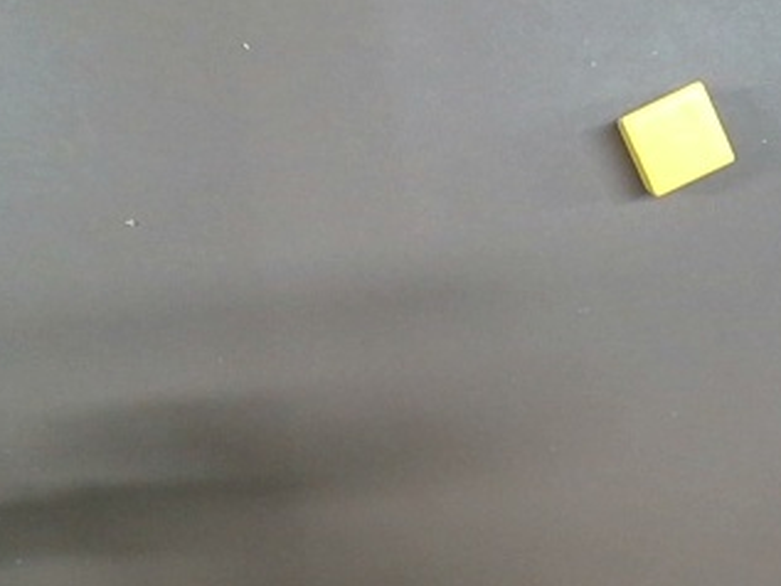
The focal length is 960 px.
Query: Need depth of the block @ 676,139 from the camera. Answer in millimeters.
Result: 548 millimeters or so.
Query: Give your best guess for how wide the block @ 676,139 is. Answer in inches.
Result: I'd estimate 2.2 inches.
